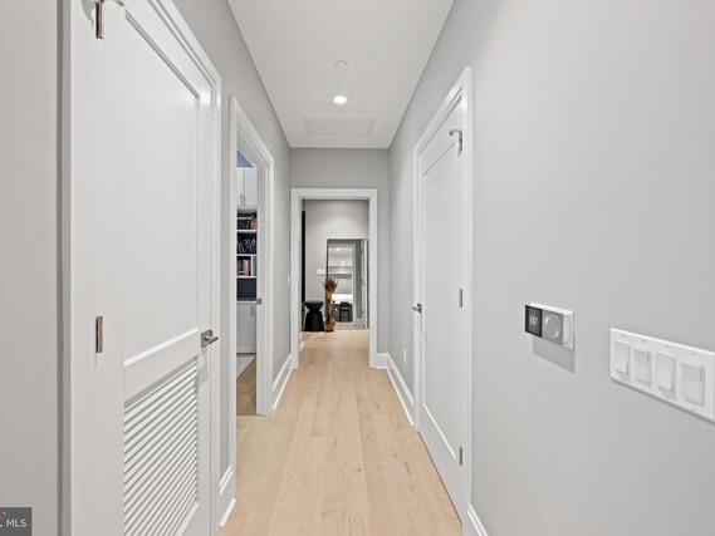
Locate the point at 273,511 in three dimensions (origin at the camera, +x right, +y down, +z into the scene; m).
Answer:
(-0.41, 1.19, 1.95)

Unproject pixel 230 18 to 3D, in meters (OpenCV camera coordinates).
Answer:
(-0.67, -1.32, 2.09)

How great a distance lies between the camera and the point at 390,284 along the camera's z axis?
4520 mm

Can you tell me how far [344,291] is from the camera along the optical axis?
26.5ft

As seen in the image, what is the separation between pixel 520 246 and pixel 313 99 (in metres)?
2.51

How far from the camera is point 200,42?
163 centimetres

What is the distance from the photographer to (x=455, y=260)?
205cm

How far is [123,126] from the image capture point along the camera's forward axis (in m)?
1.04

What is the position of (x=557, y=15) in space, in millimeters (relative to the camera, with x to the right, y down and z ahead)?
(534, -676, 1086)

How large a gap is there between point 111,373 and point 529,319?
1.17m

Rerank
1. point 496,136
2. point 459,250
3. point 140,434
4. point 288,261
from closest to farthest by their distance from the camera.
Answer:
point 140,434
point 496,136
point 459,250
point 288,261

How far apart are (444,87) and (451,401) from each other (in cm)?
170

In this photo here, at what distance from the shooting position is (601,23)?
90 centimetres

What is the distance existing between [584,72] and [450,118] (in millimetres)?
1196

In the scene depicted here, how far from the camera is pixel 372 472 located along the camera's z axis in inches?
91.2

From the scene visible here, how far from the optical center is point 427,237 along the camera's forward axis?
2.69 meters

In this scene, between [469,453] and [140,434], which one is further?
[469,453]

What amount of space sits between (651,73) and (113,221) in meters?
1.20

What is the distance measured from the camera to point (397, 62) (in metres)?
2.68

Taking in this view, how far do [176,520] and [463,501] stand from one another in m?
1.22

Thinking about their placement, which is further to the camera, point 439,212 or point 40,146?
point 439,212

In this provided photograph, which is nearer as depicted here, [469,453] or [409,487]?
[469,453]

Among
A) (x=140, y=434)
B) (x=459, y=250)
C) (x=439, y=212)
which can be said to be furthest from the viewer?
(x=439, y=212)
